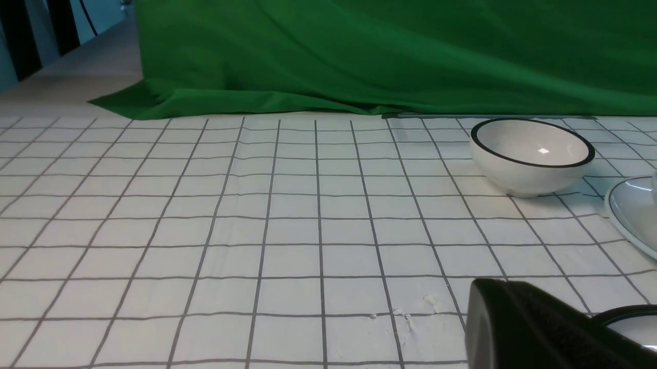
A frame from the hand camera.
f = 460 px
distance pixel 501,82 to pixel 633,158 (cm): 18.5
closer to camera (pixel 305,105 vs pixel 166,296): pixel 166,296
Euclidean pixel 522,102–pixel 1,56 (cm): 93.0
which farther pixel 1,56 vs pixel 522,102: pixel 1,56
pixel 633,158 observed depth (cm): 53.8
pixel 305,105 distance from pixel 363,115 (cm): 7.9
